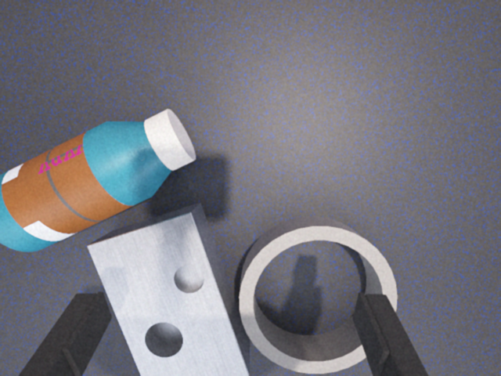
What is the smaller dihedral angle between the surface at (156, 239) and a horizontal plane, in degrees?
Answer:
0
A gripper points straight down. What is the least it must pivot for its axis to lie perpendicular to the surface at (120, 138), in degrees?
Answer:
37
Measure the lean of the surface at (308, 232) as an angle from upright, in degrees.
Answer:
89
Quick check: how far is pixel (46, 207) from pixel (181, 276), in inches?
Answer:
3.0
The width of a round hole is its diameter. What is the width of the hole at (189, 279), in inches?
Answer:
0.7
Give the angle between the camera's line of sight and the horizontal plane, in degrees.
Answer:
82
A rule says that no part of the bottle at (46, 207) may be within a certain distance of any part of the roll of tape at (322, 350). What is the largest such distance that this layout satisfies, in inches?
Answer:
2.5
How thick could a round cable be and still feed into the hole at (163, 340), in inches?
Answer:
0.9
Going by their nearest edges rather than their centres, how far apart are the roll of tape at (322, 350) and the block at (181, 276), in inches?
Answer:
0.2
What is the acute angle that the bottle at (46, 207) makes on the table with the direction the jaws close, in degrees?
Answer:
25
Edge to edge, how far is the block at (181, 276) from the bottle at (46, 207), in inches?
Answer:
0.3
